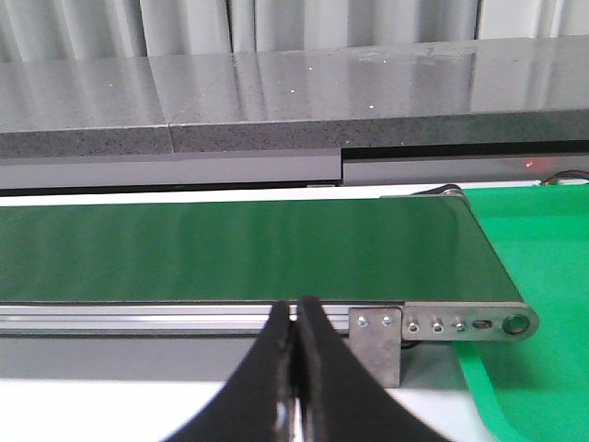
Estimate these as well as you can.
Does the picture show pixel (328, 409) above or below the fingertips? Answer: Pixel (328, 409) appears below the fingertips in the picture.
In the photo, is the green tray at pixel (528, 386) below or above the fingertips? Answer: The green tray at pixel (528, 386) appears below the fingertips in the photo.
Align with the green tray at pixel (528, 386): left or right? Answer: I'm going with right.
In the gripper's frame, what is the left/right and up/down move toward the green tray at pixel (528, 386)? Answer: It's 15.5 centimeters to the right and 14.7 centimeters down in the gripper's frame.
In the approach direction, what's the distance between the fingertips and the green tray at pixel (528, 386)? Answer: Close to 14.9 centimeters.
